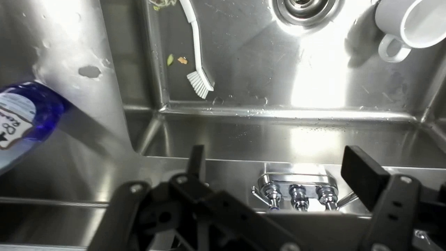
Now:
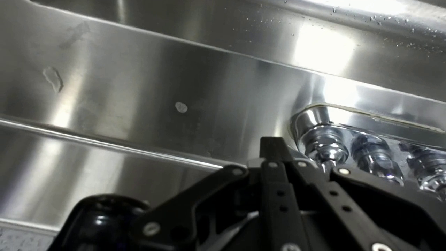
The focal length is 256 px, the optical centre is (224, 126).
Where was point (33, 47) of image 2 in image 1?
[142, 170]
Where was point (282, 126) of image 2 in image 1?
[254, 185]
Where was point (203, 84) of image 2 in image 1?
[214, 173]
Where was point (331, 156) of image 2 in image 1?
[274, 196]
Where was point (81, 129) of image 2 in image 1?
hidden
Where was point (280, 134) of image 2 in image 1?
[255, 189]
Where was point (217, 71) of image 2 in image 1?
[219, 167]
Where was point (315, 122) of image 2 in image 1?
[267, 182]
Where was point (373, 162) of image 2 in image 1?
[296, 196]
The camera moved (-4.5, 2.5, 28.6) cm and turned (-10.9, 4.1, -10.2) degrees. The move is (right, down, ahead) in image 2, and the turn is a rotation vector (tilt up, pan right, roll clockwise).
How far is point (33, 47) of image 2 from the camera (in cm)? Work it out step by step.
In image 1: (142, 170)
Lens distortion: small
Without the rotation = (142, 170) rotated by (10.9, -4.1, 10.2) degrees = (120, 105)
Shift in x = 120 − 33 = 87 px
Pixels from centre = 120 − 224 = -104 px
Depth = (focal length × move right − pixels from centre × move ahead) ÷ shift = (256 × (-4.5) − (-104) × 28.6) ÷ 87 = (-1152 − (-2974.4)) ÷ 87 = 1822.4 ÷ 87 = 20.9 cm
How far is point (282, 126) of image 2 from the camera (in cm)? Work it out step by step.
In image 1: (254, 185)
Lens distortion: small
Without the rotation = (254, 185) rotated by (10.9, -4.1, 10.2) degrees = (229, 138)
Shift in x = 229 − 282 = -53 px
Pixels from centre = 229 − 224 = 5 px
Depth = (focal length × move right − pixels from centre × move ahead) ÷ shift = (256 × (-4.5) − 5 × 28.6) ÷ (-53) = (-1152 − 143) ÷ (-53) = -1295 ÷ (-53) = 24.4 cm
